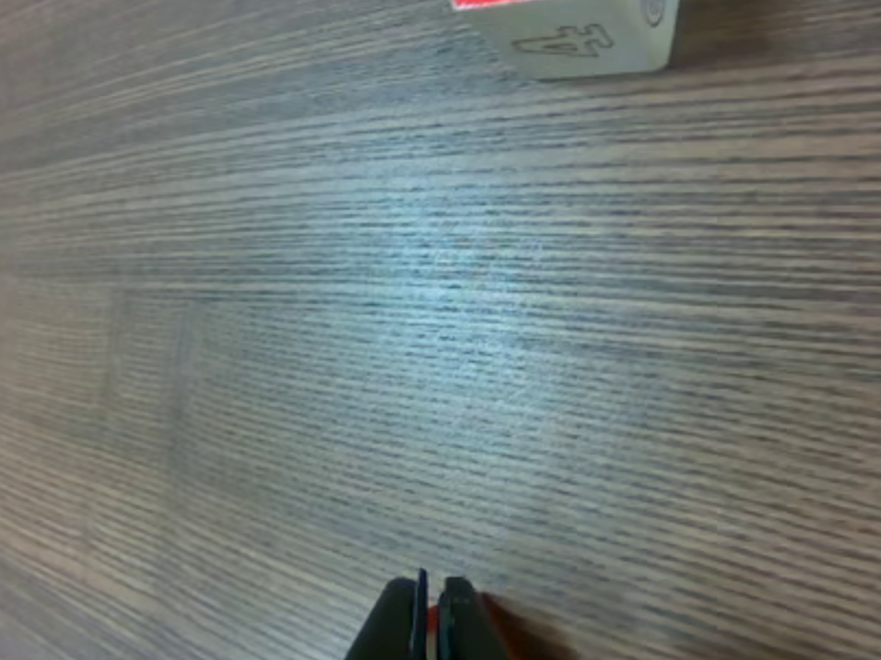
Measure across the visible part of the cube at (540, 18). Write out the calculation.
Physical span: about 3.7 cm
Edges: (466, 18), (674, 18)
Apparent span = 674 - 466 = 208 px
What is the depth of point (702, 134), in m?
0.13
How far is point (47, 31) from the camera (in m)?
0.27
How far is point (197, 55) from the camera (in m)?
0.21
